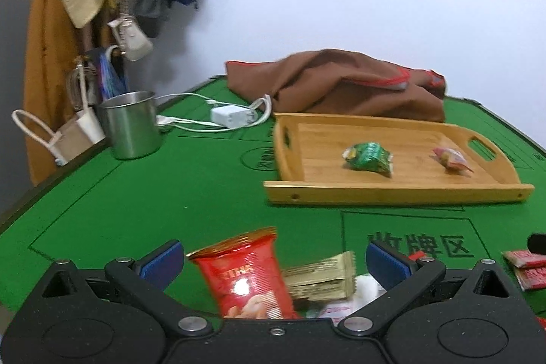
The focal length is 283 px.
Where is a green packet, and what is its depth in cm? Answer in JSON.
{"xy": [369, 156], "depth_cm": 33.8}
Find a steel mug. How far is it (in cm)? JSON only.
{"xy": [131, 123], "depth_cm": 37.5}
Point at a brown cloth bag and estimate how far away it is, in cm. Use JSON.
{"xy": [338, 85], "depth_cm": 48.8}
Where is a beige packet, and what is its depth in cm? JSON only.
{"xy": [324, 276], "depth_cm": 18.4}
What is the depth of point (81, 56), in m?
0.67
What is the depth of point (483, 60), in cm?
77.7
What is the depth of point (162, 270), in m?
0.11
